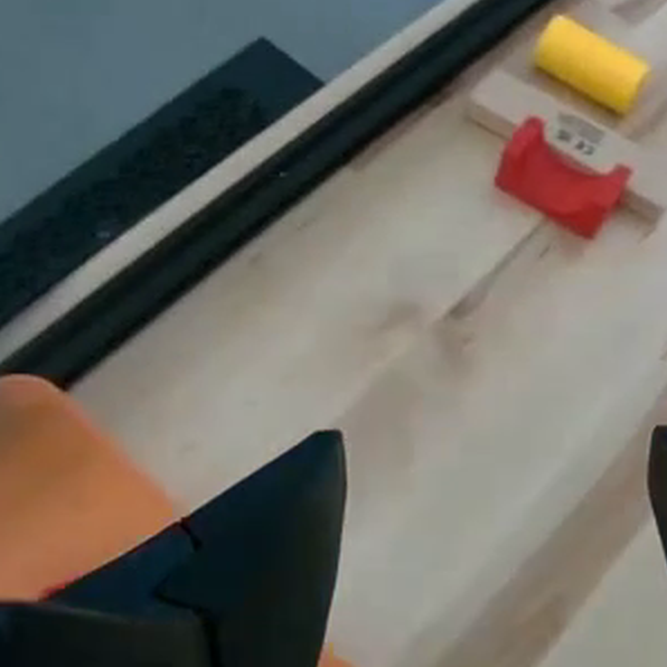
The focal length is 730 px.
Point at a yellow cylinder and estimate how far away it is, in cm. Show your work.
Pixel: (589, 63)
Endpoints: (538, 36), (640, 93)
Apparent size = sqrt((640 - 538)**2 + (93 - 36)**2) = 117 px
Real size ~ 6.5 cm
Distance = focal length * real size / apparent size = 730 * 6.5 / 117 = 40.6 cm
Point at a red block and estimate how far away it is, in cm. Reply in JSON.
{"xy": [556, 168], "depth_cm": 37.6}
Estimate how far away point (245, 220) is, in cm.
35.3
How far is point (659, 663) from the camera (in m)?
0.30
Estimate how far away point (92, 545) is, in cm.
29.2
